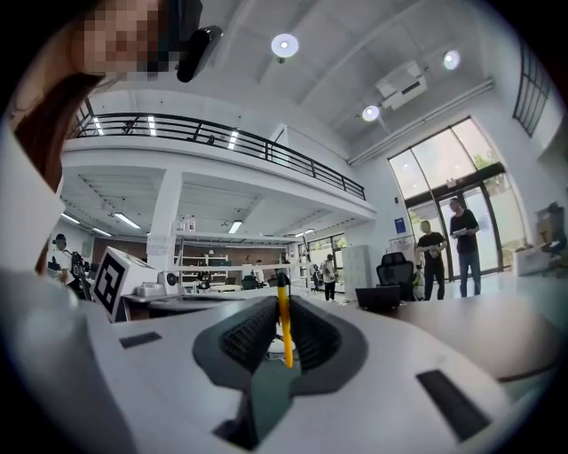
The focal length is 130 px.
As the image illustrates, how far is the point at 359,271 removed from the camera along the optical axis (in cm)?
391.9

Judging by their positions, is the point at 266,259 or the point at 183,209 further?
the point at 266,259

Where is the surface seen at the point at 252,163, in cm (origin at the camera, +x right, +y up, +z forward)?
(-49.3, 96.6, 187.0)

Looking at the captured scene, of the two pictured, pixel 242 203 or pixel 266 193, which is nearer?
pixel 266 193

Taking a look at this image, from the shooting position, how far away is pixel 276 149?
2826 mm

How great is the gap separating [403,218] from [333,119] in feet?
13.543

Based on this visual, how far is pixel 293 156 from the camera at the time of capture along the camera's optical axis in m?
2.978

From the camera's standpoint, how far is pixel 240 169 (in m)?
1.837

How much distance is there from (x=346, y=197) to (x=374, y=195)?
6.624ft

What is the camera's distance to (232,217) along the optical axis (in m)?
3.586

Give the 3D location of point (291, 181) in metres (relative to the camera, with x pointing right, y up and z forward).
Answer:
(0.111, 0.824, 2.296)

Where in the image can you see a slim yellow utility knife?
(284, 324)

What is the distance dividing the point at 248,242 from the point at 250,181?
3.487ft

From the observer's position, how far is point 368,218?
386.9 cm

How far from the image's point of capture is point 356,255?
4.103 meters

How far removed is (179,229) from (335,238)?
17.850 feet

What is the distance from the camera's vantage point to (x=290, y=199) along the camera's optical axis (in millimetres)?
2440

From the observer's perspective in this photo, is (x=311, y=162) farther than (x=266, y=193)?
Yes
